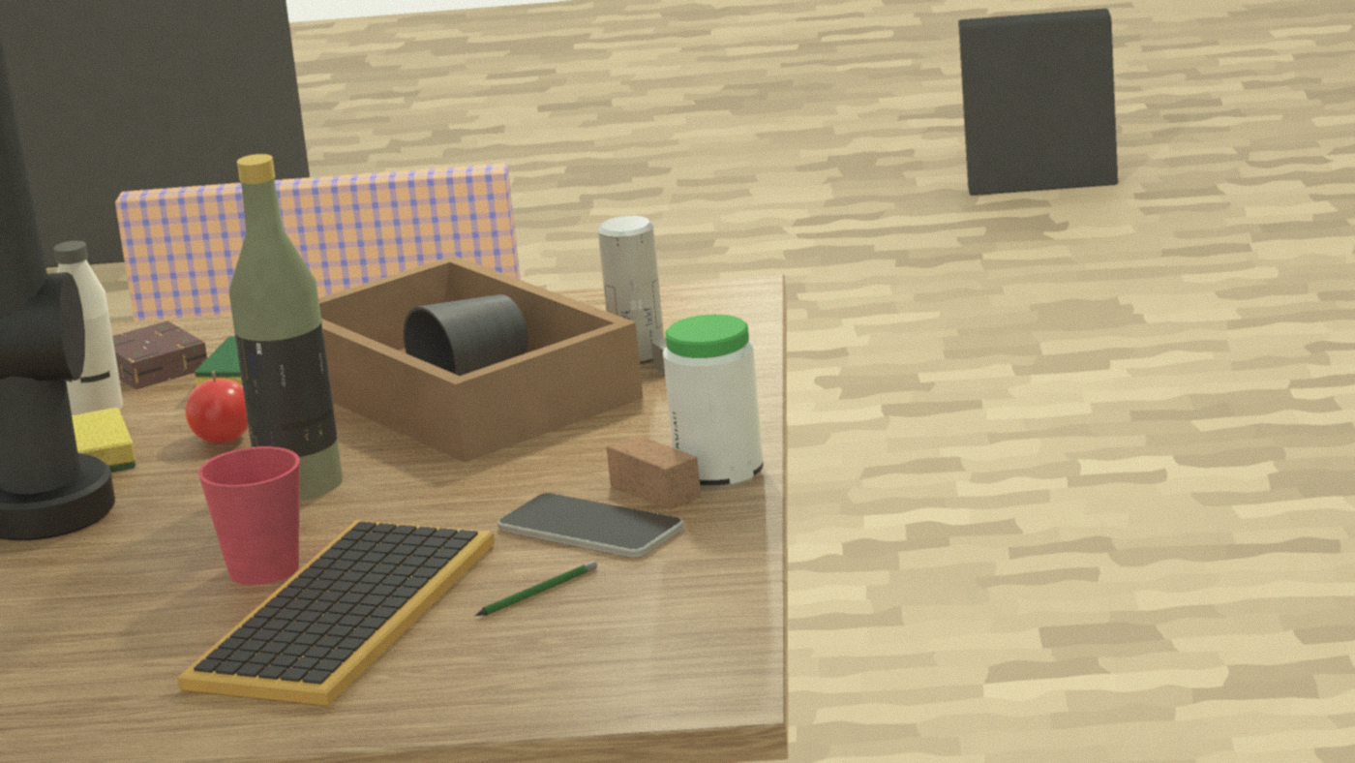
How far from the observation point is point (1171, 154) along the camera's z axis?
5966 millimetres

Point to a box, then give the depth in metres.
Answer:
(157, 354), 3.118 metres

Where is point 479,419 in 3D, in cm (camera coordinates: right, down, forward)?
(-17.6, 3.4, 286.5)

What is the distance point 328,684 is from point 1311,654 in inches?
74.88

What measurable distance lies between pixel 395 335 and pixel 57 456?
1.472 ft

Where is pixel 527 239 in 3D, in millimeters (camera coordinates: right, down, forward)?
(-271, -257, 5829)

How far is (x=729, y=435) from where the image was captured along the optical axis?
273.6 centimetres

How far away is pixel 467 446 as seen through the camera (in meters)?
2.864

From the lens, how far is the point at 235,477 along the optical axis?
268.6 cm

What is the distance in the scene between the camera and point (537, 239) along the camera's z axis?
19.107 ft

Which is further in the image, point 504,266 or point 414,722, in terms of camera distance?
point 504,266

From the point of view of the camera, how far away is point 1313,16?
6763mm

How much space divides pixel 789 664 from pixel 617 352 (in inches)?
49.22

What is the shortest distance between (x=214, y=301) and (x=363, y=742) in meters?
2.490

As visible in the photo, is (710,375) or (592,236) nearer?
(710,375)

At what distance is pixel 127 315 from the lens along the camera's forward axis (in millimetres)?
5630

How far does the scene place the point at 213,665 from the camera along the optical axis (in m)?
2.478

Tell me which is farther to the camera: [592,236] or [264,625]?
[592,236]

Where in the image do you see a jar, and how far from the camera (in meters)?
(714, 398), 2.722 meters
